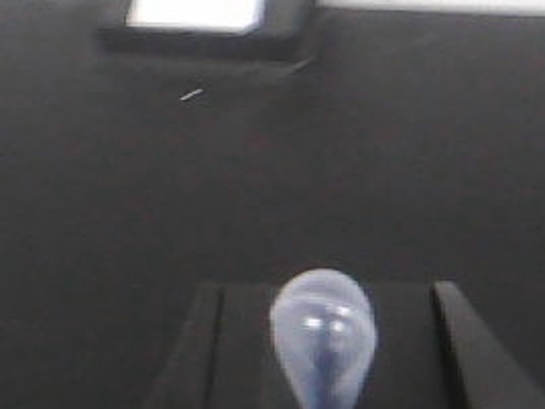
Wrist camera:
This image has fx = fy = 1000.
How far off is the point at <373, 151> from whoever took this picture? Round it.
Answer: 0.59 m
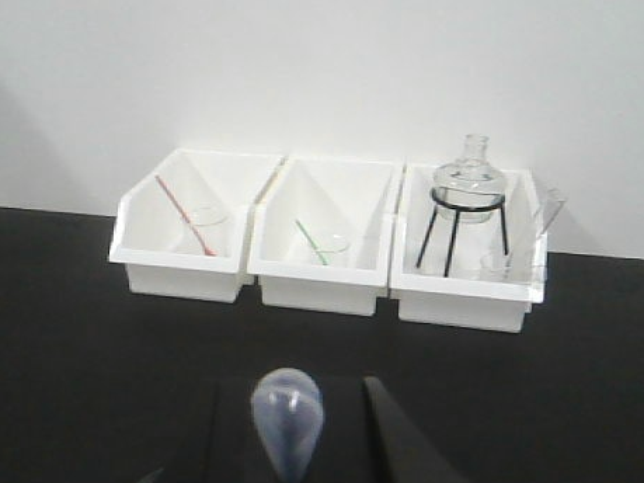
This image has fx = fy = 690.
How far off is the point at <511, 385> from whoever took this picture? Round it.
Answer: 0.67 m
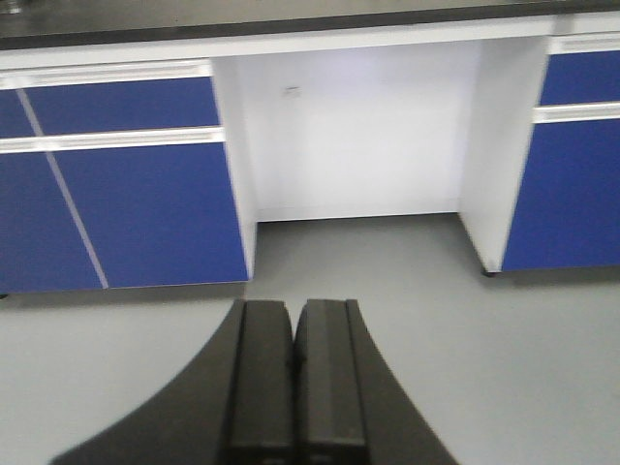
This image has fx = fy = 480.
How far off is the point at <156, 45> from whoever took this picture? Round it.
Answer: 0.87 m
